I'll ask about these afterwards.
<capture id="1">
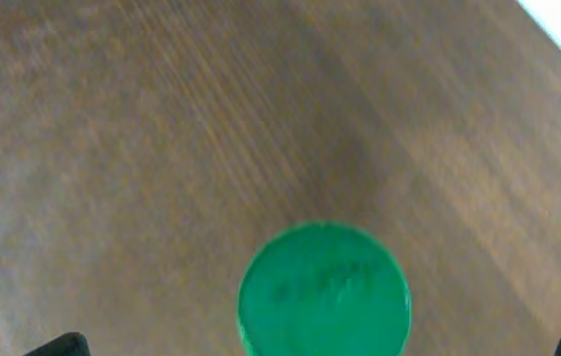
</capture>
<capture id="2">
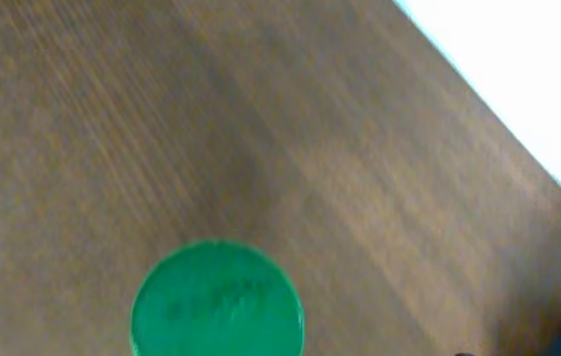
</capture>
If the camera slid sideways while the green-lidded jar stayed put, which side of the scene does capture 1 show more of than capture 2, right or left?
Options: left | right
left
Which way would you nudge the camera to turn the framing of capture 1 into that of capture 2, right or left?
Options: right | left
right
